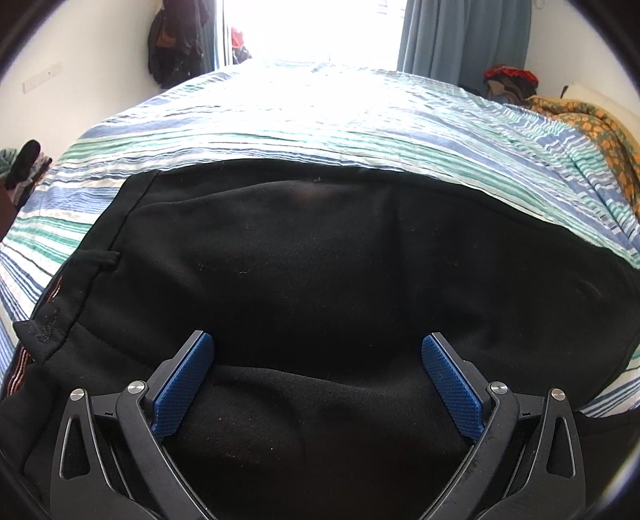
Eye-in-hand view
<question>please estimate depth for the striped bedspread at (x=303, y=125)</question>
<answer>In this image, the depth of the striped bedspread at (x=303, y=125) is roughly 26.0 cm.</answer>
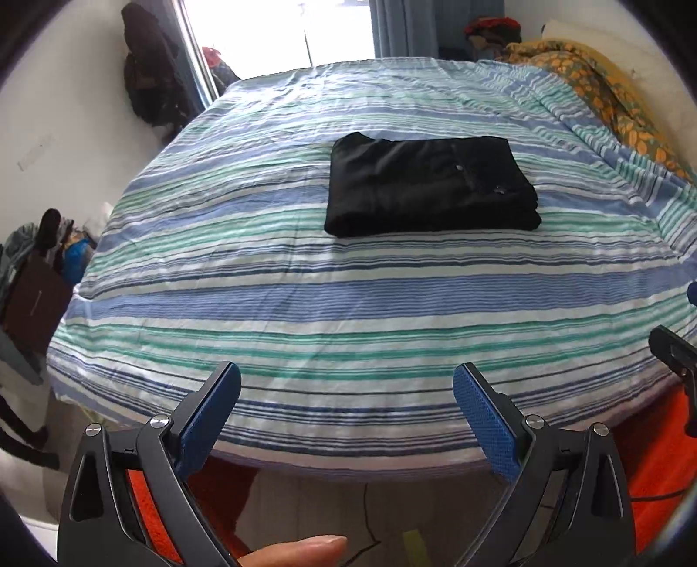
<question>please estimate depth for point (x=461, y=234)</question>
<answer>In this image, the depth of point (x=461, y=234) is roughly 35.3 cm.</answer>
